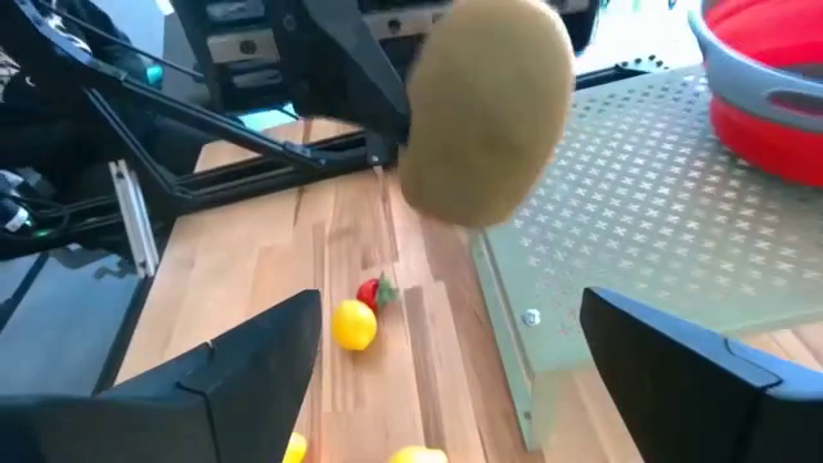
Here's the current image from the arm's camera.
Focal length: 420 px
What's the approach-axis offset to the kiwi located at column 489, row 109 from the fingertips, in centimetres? approx. 2.2cm
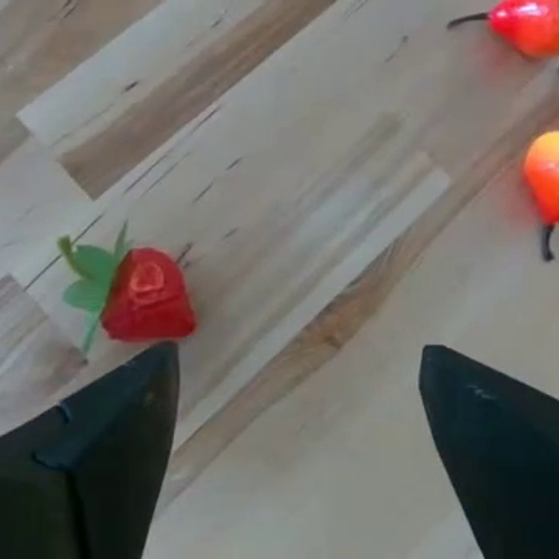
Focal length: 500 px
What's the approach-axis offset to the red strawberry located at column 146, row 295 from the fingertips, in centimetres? approx. 4.9cm
